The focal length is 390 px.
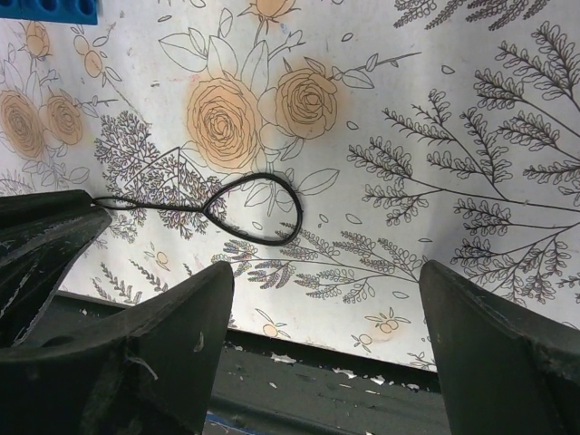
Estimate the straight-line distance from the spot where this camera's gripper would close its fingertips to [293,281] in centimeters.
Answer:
3.8

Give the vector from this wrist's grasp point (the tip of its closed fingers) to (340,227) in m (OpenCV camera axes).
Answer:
(0.007, -0.016, 0.012)

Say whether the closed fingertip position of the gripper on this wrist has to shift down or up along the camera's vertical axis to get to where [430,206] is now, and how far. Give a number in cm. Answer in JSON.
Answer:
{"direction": "up", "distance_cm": 2.4}

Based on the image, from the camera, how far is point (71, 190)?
0.223 m

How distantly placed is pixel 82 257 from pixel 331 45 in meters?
0.212

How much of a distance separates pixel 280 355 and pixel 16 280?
0.426 feet

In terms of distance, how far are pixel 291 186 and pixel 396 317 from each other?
0.071 metres

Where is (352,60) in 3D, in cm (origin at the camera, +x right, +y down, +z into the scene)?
(2.2, -5.5, 13.5)

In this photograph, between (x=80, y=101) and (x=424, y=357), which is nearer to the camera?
(x=424, y=357)

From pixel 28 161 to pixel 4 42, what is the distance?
2.64 inches

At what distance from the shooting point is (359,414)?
0.191 metres

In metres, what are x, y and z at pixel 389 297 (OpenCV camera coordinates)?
(0.042, 0.034, 0.161)

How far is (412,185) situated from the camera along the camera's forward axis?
0.139 meters

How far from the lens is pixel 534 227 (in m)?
0.123

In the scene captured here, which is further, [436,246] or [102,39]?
[102,39]

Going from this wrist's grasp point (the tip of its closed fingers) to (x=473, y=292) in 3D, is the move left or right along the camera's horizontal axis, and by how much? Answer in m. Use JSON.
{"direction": "right", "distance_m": 0.036}

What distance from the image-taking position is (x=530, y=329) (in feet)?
0.250

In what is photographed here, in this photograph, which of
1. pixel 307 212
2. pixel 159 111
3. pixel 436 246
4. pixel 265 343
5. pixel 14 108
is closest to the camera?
pixel 436 246

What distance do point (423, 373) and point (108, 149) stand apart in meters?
0.191

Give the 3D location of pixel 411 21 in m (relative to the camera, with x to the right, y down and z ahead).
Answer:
(0.039, -0.062, 0.121)

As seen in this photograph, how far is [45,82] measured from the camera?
0.723 ft

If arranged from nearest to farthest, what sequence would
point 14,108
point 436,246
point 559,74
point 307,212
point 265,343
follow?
point 559,74, point 436,246, point 307,212, point 265,343, point 14,108

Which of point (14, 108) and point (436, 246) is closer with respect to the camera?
point (436, 246)

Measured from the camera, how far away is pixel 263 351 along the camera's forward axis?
211mm

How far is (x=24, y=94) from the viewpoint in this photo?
233 mm

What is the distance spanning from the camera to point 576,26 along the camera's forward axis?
0.100 meters

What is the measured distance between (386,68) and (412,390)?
0.444 ft
